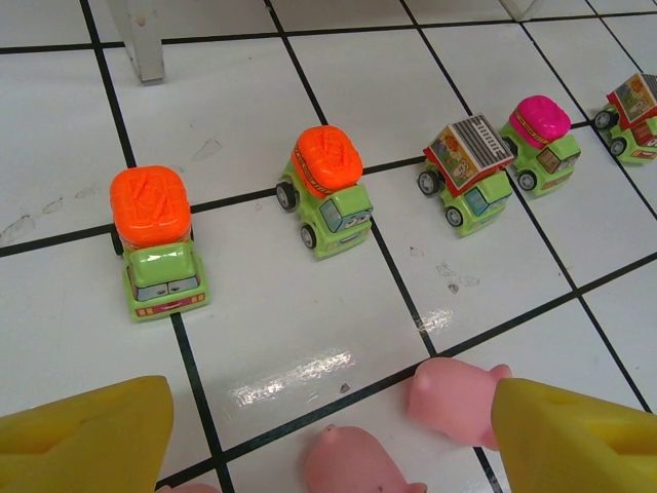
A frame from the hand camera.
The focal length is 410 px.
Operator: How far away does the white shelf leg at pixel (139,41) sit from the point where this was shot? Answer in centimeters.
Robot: 17.6
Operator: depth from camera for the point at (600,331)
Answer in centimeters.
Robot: 21.6
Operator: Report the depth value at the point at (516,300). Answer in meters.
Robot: 0.209
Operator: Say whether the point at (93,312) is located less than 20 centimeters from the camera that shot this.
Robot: yes
